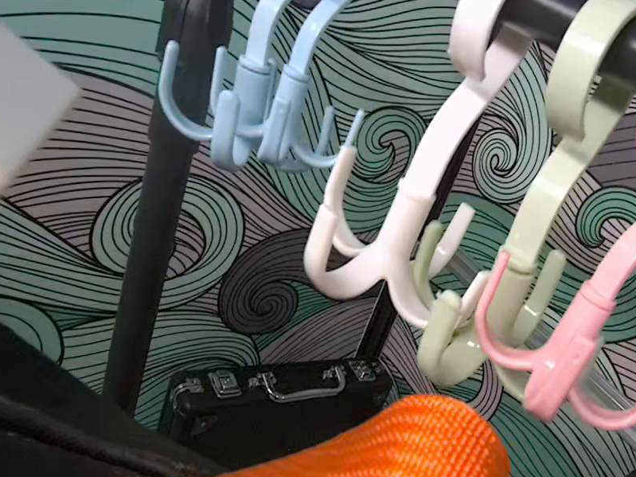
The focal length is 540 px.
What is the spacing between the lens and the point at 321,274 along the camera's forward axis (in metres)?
0.20

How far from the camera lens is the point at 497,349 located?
0.572ft

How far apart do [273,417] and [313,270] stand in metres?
0.56

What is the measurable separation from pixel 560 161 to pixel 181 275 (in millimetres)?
631

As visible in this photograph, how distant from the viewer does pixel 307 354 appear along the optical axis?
0.95 metres

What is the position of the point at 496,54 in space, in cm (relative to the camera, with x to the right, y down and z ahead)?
(6.2, -5.9, 18.0)

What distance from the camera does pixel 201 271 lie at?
2.488ft

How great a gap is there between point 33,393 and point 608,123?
17.0 centimetres

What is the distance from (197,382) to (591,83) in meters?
0.59

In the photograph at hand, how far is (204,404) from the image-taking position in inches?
25.80

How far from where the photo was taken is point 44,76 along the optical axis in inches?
3.94

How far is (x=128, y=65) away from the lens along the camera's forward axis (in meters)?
0.59

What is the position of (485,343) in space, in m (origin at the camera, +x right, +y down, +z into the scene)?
(0.059, 0.034, 0.177)

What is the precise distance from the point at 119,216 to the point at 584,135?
57.8 centimetres

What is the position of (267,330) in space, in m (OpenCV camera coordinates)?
(-0.069, 0.138, 0.878)

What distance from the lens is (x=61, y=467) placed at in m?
0.13

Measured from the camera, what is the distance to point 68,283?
0.68 meters
